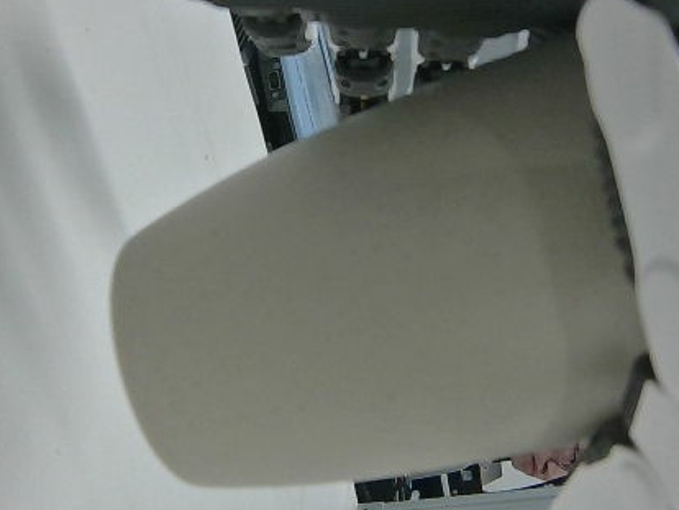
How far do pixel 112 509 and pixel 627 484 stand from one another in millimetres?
228

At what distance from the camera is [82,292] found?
0.925 ft

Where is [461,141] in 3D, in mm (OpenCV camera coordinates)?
(18, -17, 111)

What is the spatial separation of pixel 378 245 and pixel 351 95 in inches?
2.16

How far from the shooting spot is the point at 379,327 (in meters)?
0.111

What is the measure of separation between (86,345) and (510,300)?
21.0 centimetres

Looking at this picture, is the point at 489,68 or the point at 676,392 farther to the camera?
the point at 489,68

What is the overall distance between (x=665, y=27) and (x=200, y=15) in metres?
0.418

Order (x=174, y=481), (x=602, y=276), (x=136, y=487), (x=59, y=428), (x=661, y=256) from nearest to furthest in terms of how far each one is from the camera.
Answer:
(x=661, y=256) < (x=602, y=276) < (x=59, y=428) < (x=136, y=487) < (x=174, y=481)

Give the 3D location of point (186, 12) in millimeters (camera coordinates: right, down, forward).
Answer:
(-88, -139, 430)

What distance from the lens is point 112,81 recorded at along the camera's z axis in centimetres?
32.6

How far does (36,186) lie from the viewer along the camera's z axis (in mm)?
260

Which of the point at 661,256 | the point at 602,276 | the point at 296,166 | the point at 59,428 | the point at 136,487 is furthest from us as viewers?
the point at 136,487

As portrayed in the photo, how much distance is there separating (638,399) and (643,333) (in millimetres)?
12

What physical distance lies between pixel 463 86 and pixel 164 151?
10.89 inches

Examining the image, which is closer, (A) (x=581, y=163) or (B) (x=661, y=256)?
(B) (x=661, y=256)

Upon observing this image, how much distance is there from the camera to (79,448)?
0.875ft

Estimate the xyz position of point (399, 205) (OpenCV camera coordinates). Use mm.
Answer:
(9, -7, 111)

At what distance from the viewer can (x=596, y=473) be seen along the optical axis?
0.104 m

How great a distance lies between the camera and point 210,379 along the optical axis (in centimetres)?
12.4

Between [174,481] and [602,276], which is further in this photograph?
[174,481]

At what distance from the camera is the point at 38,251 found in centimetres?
25.7

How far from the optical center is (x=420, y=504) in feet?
2.288
